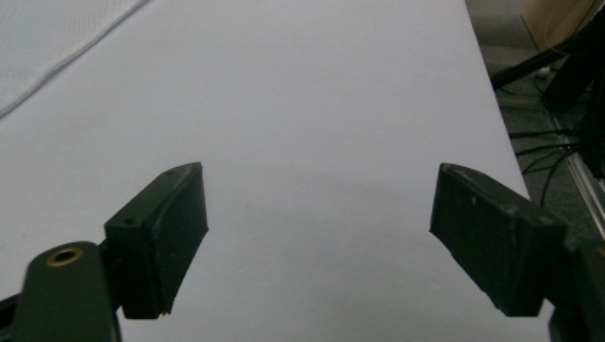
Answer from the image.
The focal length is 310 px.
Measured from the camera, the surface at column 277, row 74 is 25 centimeters away.
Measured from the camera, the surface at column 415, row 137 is 20 centimeters away.
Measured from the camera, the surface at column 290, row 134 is 21 centimeters away.
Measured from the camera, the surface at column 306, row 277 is 14 centimeters away.
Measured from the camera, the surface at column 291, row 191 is 18 centimeters away.
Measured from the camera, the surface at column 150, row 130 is 22 centimeters away.
